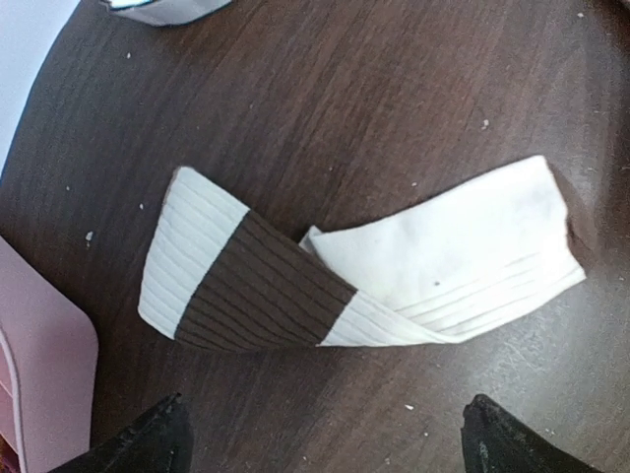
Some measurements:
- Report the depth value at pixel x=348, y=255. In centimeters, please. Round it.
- 16 cm
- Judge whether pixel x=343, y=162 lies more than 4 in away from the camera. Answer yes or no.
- yes
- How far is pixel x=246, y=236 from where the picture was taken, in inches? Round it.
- 6 in
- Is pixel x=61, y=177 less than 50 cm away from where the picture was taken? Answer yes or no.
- yes
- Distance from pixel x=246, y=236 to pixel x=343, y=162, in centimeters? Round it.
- 6 cm
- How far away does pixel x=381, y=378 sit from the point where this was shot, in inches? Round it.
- 7 in
